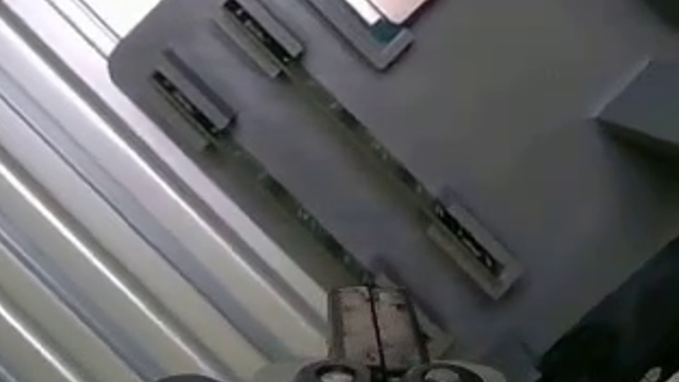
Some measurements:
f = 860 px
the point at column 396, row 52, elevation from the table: 0.7 in
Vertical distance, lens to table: 12.7 in
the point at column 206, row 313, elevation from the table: 0.0 in
